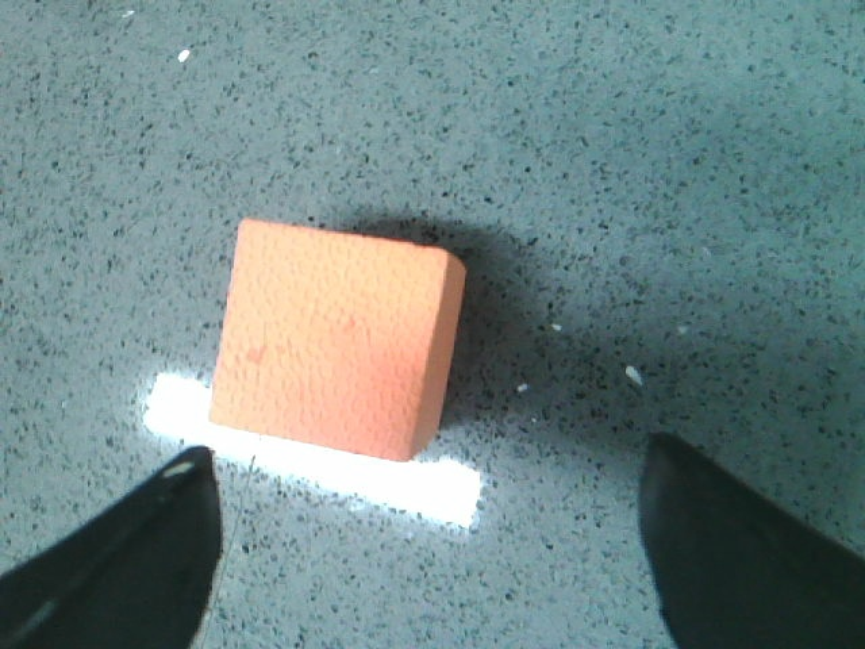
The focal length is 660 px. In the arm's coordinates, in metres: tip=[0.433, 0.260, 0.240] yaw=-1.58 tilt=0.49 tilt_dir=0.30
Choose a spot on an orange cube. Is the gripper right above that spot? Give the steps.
Orange cube: pixel (341, 323)
Spot straight below the gripper: (497, 432)
Offset right in the image ≈ -0.036 m
Offset up in the image ≈ 0.036 m
Image right, in the arm's axes = (cos(yaw), sin(yaw)) = (cos(-1.58), sin(-1.58)) = (-0.009, -1.000)
Image up, in the arm's axes = (-sin(yaw), cos(yaw)) = (1.000, -0.009)
Move = offset right · image right + offset up · image up = -0.036 · (-0.009, -1.000) + 0.036 · (1.000, -0.009) = (0.036, 0.036) m
Goal = tip + move = (0.433, 0.260) + (0.036, 0.036) = (0.469, 0.296) m
Distance to move = √(0.036² + 0.036²) = 0.051 m
Lined up (within 0.02 m)? 0.051 ≥ 0.02, so no
